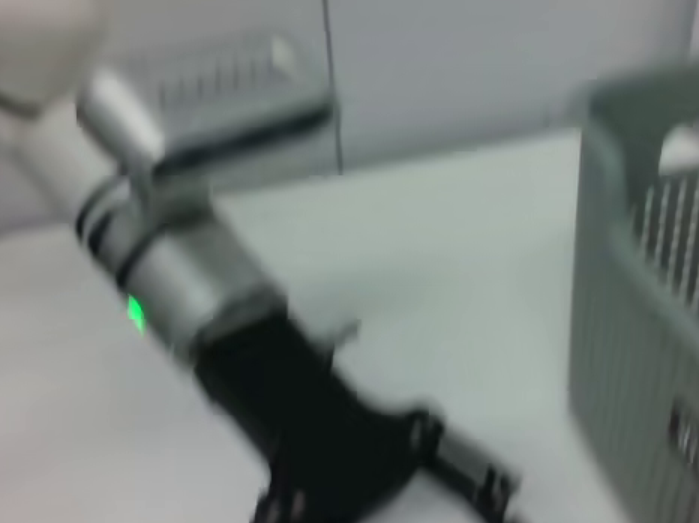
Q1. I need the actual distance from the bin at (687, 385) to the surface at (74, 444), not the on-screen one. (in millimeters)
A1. 348 mm.

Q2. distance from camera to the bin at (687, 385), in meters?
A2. 0.352 m.

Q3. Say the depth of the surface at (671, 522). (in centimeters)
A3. 39.3 cm.

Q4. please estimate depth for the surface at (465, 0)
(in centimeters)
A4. 73.7 cm.

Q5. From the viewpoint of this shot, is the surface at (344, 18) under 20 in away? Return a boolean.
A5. False

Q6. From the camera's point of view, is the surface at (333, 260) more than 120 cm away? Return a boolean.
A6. False

